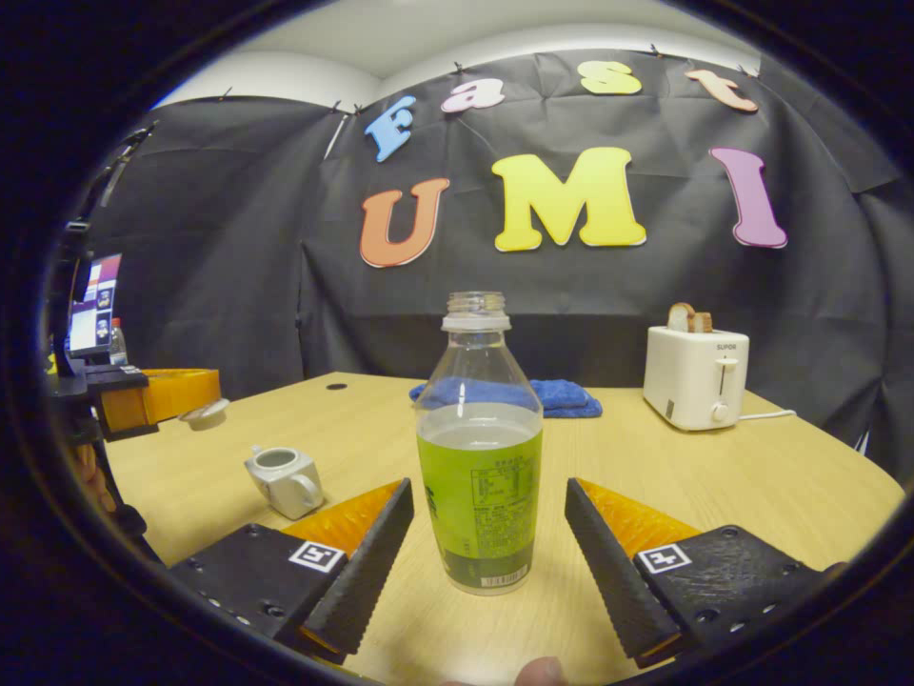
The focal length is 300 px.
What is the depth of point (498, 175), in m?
0.696
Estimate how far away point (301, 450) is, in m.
0.347
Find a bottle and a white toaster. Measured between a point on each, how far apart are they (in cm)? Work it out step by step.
Bottle: at (477, 403), depth: about 13.0 cm
White toaster: at (693, 360), depth: about 38.0 cm
Offset in the image plane: about 30.0 cm
Depth offset = 38.0 - 13.0 = 25.0 cm
Straight-line distance = sqrt(offset in the image plane^2 + depth offset^2) = sqrt(30.0^2 + 25.0^2) = 39.1 cm
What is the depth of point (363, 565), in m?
0.067
